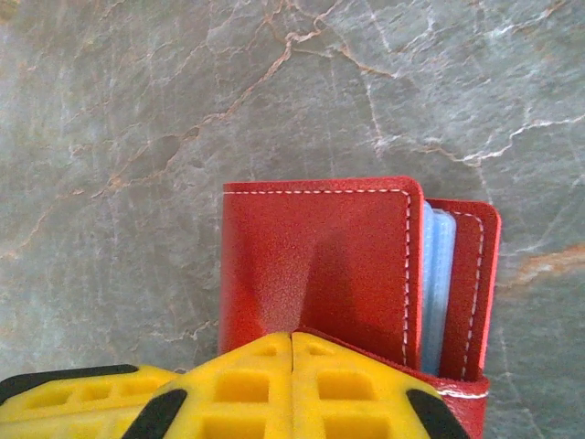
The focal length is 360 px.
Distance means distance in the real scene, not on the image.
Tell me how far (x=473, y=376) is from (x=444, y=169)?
52 millimetres

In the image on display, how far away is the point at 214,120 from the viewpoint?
0.485 ft

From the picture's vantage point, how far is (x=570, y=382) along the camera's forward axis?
0.256 feet

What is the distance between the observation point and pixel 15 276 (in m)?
0.27

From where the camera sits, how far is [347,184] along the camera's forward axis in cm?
9.1

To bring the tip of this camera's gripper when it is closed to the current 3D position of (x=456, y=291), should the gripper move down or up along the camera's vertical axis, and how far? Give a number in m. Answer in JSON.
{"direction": "up", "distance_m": 0.017}

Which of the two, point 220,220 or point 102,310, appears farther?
point 102,310

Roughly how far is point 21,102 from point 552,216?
0.35m

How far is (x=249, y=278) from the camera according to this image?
0.11m

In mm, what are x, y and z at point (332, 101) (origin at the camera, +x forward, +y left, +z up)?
(116, -12, 37)

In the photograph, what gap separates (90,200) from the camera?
207 mm

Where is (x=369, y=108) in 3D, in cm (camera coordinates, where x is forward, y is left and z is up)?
(10.8, -2.2, 3.3)

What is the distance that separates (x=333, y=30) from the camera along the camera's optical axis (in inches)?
4.59

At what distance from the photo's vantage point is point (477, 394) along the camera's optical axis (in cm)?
7.6

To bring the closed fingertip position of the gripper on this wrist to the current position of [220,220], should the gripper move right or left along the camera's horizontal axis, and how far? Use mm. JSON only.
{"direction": "left", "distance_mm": 31}

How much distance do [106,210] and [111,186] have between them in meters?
0.01

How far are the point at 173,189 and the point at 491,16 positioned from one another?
13.4 cm

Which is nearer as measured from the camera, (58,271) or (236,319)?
(236,319)

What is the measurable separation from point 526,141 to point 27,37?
0.35 m

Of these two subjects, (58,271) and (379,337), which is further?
(58,271)

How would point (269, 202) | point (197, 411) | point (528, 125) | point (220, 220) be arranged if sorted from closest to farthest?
point (197, 411)
point (528, 125)
point (269, 202)
point (220, 220)

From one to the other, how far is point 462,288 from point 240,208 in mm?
66

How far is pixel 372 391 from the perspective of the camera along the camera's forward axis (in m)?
0.07

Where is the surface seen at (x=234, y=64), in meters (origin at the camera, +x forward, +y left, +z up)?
(0.142, 0.025, 0.061)

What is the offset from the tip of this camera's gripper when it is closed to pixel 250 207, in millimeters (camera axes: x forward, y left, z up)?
(17, 14, 38)

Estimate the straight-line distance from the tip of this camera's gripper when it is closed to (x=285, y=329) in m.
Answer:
0.01

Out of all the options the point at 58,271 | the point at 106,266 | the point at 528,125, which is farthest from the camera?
the point at 58,271
